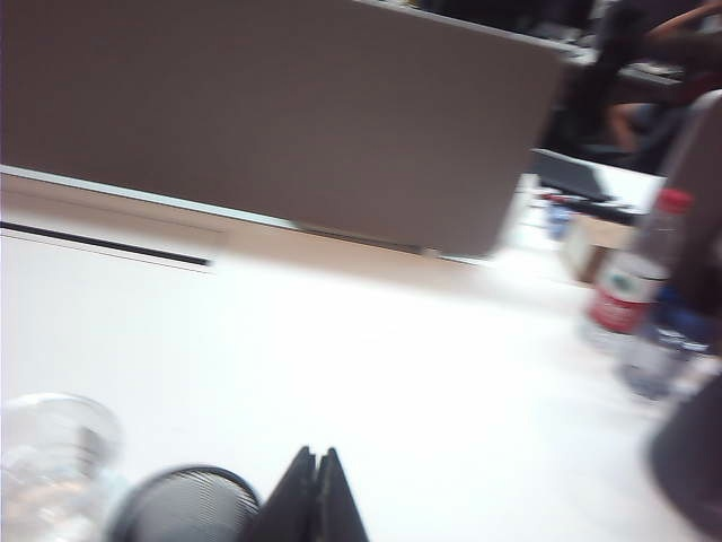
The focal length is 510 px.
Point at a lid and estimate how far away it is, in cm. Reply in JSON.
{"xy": [672, 200], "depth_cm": 64.0}
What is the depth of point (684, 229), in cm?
76.7
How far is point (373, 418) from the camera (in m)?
0.535
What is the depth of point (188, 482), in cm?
33.8
